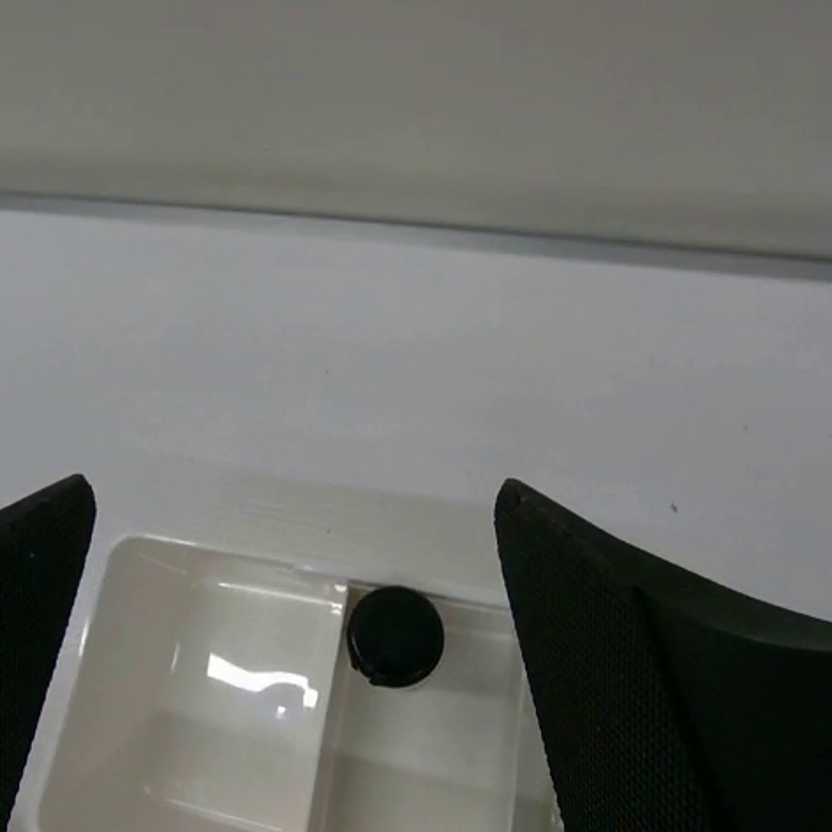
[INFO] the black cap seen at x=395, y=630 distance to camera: 11 inches.
